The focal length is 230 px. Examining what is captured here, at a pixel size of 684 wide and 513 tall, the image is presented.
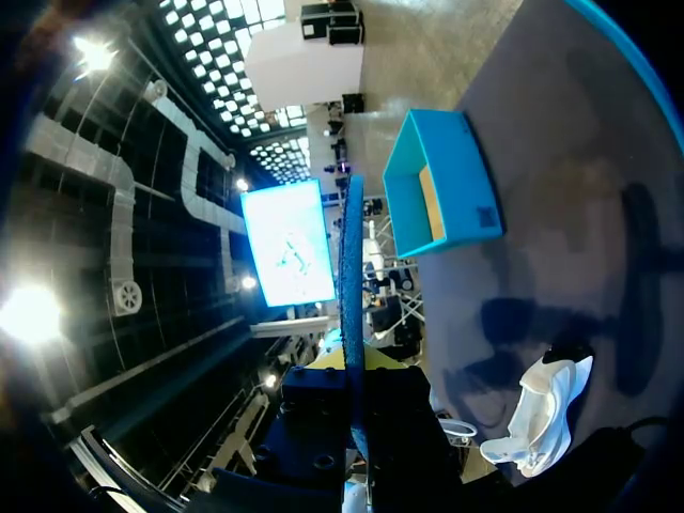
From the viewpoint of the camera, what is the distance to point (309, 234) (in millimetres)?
1720

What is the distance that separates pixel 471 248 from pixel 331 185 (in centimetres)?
710.7

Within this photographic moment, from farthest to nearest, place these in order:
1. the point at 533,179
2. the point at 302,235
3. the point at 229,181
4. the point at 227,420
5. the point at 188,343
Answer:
the point at 229,181
the point at 227,420
the point at 188,343
the point at 302,235
the point at 533,179

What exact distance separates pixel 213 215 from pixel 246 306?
2.97 meters

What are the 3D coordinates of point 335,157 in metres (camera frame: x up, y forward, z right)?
(3.390, 6.696, -0.706)

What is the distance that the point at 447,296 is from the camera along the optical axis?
27.76 inches

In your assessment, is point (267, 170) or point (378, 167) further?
point (267, 170)

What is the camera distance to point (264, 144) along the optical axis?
21.012ft

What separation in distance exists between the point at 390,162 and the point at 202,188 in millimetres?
6038

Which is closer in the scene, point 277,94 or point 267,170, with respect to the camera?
point 277,94

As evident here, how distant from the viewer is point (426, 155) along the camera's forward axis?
1.248 ft

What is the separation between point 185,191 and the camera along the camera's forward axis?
404.0 cm

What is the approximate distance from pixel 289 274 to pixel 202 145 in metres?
5.49

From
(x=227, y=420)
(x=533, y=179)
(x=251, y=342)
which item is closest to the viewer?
(x=533, y=179)

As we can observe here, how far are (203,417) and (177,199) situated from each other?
17.084 feet

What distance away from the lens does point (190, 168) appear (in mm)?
4104

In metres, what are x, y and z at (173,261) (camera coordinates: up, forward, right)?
(0.033, 3.769, -4.049)

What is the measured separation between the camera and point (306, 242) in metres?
1.74

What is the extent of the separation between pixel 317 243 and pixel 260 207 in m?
0.54

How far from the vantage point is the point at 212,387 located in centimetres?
419.7

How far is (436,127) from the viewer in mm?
389

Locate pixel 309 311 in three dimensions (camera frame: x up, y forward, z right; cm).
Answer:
(-154.3, 692.0, -150.5)
